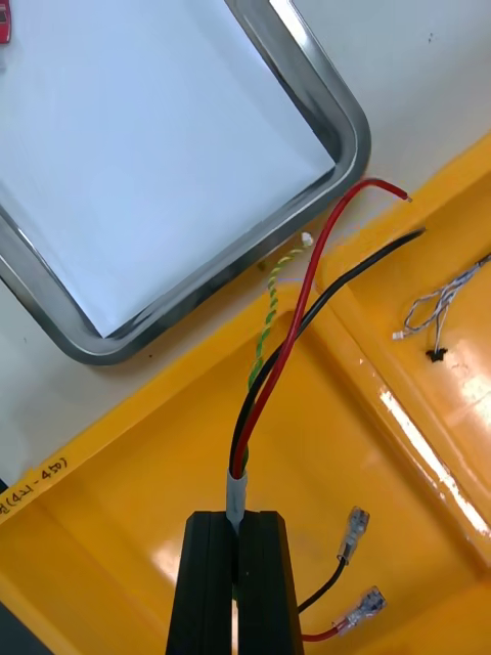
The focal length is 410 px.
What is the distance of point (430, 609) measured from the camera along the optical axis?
0.35 meters

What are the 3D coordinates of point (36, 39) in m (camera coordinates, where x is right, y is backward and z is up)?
(-0.137, -0.273, 0.197)

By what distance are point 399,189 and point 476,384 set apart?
16.2 centimetres

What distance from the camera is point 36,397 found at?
1.069ft

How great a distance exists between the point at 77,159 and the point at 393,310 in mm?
257

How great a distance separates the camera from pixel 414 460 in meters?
0.26

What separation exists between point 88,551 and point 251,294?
26.2 centimetres

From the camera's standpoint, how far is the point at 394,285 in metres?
0.30

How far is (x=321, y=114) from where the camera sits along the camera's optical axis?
0.27m

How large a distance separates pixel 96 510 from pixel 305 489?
176mm

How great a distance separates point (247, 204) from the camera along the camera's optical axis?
0.953ft

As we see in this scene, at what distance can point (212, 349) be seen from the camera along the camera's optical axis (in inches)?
9.69

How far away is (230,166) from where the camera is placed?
28.6 centimetres

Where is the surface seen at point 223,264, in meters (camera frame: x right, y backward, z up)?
(-0.009, -0.279, 0.043)

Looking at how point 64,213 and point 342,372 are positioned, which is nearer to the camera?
point 342,372

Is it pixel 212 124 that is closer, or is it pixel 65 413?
pixel 212 124

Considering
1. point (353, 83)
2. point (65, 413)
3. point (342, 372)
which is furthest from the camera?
point (65, 413)

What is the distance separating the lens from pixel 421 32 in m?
0.27

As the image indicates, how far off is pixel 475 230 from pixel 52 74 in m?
0.32

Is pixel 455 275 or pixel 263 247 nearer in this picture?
pixel 263 247

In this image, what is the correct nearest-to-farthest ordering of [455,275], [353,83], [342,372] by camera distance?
[342,372] < [353,83] < [455,275]

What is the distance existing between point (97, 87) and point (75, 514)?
0.33 metres

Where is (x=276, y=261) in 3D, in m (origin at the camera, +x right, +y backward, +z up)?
(0.030, -0.300, 0.049)
